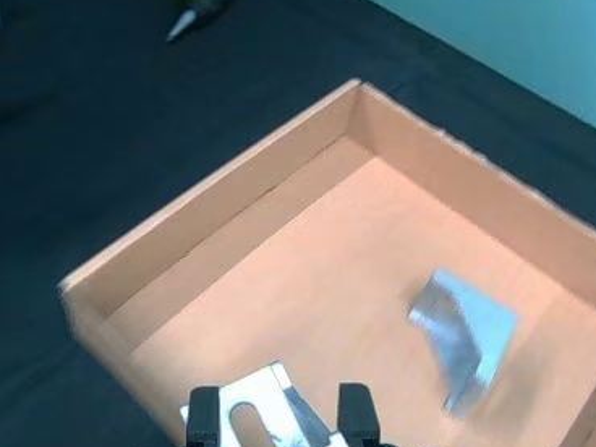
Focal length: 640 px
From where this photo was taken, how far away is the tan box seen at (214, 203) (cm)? 31.1 centimetres
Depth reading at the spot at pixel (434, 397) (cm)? 29.4 centimetres
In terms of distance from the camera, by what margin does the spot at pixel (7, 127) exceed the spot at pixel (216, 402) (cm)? 19.5 centimetres
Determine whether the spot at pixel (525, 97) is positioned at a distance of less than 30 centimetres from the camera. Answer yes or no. no
